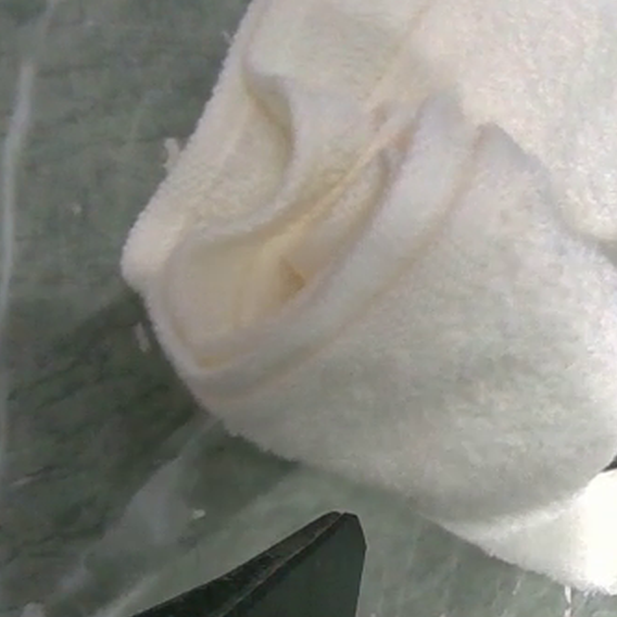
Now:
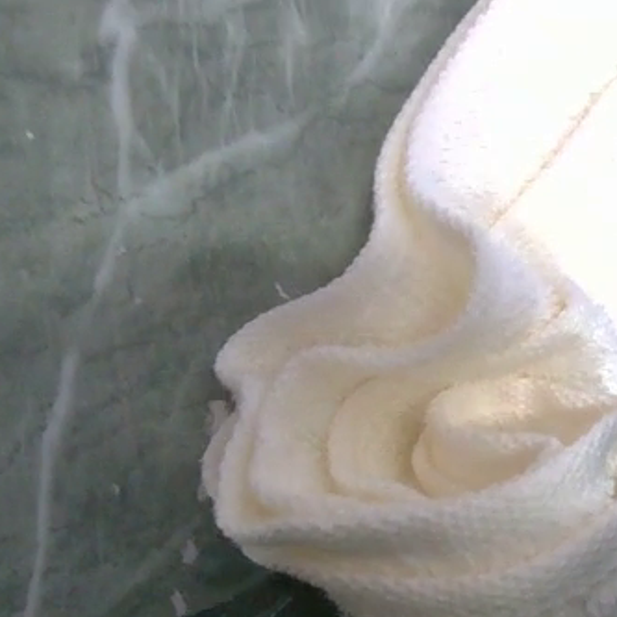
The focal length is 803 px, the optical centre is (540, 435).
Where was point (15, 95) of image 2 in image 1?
out of view
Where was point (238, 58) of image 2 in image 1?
out of view
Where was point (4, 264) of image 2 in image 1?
out of view
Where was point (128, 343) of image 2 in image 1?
[83, 65]
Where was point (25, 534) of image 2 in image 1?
out of view
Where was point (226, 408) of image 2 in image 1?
[180, 146]
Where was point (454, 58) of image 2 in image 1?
out of view
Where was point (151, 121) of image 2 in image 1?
out of view
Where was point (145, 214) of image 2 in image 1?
out of view
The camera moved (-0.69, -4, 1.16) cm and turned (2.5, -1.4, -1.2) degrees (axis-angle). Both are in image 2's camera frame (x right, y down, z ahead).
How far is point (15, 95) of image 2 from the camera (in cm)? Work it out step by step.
Match in image 1: out of view, so can't triangulate
Depth ≈ 9.9 cm
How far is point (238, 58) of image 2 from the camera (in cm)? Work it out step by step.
Match in image 1: out of view, so can't triangulate
Depth ≈ 11.6 cm
